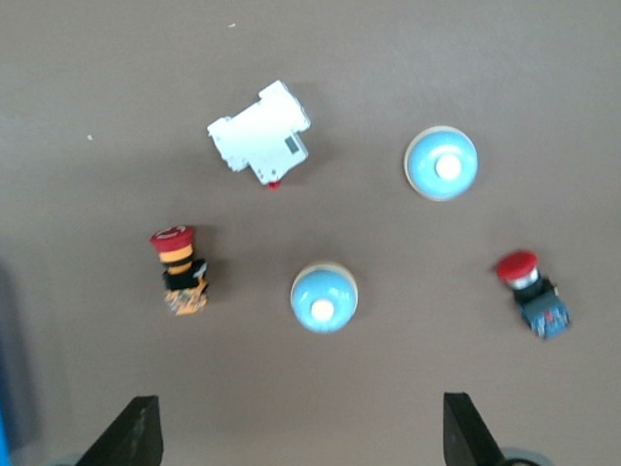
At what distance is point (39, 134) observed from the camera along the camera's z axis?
455 millimetres

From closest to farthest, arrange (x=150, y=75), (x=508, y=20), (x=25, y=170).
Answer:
1. (x=508, y=20)
2. (x=150, y=75)
3. (x=25, y=170)

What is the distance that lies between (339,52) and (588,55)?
215mm

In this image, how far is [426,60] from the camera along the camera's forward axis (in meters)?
0.41

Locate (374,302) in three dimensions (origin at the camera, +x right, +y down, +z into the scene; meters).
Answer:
(0.063, 0.068, 0.467)

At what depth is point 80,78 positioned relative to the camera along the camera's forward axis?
440mm

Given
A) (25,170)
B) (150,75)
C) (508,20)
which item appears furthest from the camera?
(25,170)

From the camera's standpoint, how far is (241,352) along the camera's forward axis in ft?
1.61

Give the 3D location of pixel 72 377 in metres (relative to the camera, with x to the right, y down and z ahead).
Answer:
(-0.248, 0.150, 0.512)

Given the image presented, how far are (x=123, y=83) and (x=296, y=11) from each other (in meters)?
0.17

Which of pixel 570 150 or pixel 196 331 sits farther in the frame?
pixel 196 331

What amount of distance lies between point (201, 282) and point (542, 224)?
1.058 ft

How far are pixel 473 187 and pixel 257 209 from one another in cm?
20.1

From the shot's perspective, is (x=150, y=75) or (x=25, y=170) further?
(x=25, y=170)

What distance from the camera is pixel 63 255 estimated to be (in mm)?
480

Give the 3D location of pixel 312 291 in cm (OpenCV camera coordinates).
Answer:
(0.2, 5.3, 43.5)

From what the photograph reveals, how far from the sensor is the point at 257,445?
514 mm

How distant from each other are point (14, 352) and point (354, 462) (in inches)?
14.72

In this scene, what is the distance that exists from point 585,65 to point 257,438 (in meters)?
0.48

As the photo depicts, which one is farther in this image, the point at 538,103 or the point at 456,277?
the point at 456,277

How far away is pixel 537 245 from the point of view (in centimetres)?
44.1

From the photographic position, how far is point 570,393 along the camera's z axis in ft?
1.55

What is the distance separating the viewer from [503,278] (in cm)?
42.9
